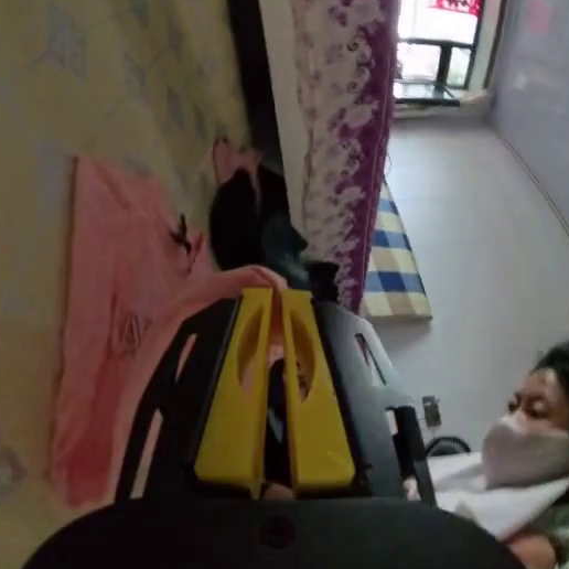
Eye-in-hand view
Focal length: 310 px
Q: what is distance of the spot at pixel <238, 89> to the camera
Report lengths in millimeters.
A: 969
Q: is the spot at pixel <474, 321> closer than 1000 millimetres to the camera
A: No
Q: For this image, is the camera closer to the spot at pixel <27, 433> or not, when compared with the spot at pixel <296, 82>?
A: Yes
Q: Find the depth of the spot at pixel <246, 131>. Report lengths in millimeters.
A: 1099
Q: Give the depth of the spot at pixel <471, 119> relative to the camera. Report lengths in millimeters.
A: 3465
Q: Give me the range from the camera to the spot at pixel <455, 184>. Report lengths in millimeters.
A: 2965
